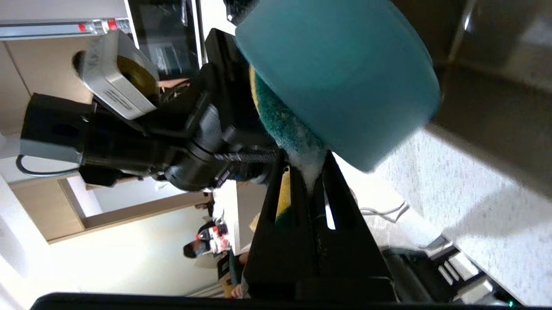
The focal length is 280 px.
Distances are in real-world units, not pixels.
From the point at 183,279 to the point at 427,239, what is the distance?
4.572 metres

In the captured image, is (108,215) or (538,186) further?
(108,215)

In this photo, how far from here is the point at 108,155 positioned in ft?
0.733

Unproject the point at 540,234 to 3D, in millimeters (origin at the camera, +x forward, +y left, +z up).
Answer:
(218, -207, -61)

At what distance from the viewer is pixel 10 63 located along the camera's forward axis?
111.18 inches

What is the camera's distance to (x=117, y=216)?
3.987 m

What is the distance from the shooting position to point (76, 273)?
12.770 ft

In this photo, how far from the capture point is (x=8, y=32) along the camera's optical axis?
4.180ft

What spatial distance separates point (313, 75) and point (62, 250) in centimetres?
479.1

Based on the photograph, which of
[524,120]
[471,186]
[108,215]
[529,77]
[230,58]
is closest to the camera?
[230,58]

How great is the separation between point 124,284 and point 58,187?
6.221 feet

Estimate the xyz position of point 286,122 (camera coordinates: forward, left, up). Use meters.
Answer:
(0.097, -0.003, 0.012)

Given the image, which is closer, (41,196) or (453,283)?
(453,283)

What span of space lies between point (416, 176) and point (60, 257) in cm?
477.7

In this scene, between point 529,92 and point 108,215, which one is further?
point 108,215

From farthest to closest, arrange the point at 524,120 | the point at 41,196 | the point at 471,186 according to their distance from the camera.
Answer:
the point at 41,196 > the point at 524,120 > the point at 471,186

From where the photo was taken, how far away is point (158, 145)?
0.234 meters

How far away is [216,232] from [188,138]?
5.957ft

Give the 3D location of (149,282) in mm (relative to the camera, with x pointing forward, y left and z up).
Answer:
(4449, 2091, -2017)

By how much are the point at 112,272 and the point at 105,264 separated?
0.669 ft

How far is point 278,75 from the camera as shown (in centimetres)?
9.1

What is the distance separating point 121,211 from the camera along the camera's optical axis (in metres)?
4.085

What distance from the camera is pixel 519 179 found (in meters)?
0.224
